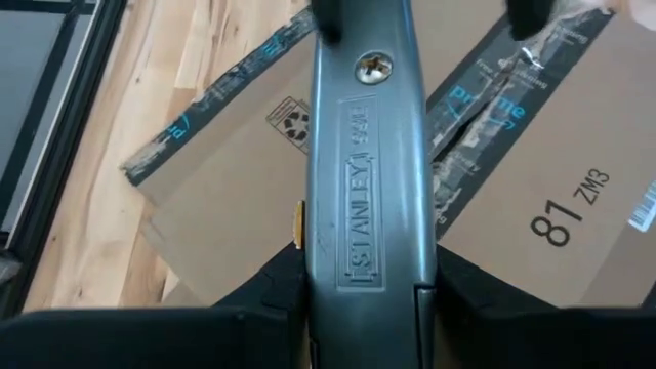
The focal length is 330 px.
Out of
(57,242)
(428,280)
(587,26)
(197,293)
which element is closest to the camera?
(428,280)

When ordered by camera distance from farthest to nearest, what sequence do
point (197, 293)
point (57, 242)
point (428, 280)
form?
point (57, 242)
point (197, 293)
point (428, 280)

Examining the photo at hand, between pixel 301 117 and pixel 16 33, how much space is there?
201.7cm

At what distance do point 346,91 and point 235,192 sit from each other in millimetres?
190

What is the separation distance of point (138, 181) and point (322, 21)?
0.360 meters

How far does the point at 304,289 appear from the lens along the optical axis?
0.073m

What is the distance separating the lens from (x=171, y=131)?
15.31 inches

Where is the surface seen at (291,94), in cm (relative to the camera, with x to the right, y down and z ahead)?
(-3.3, -7.8, 28.0)

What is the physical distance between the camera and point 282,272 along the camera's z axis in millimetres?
72

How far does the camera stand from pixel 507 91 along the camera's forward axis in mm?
285

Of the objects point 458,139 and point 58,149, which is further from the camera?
point 58,149

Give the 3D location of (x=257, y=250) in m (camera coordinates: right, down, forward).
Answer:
(-0.052, 0.045, 0.238)

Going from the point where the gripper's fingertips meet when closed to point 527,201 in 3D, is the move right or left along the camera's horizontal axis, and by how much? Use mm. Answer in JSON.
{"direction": "right", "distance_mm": 139}

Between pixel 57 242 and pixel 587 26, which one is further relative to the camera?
pixel 57 242

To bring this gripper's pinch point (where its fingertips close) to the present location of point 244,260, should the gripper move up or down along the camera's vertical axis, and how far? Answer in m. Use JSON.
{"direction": "down", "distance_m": 0.033}

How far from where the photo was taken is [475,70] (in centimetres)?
28.6

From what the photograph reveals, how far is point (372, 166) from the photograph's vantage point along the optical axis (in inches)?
2.93

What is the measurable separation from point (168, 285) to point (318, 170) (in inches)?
12.68

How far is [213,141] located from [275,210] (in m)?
0.179

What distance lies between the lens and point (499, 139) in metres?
0.272

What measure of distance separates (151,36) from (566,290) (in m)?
0.528

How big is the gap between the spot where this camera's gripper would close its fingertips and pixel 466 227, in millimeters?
162

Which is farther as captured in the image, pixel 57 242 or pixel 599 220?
pixel 57 242

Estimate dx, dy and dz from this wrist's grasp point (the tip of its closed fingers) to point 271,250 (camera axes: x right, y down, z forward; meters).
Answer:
(-0.052, 0.026, 0.129)

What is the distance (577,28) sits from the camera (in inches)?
11.31

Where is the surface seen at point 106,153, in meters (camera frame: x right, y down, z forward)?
(-0.263, -0.040, 0.386)

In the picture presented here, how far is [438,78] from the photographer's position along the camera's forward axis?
284mm
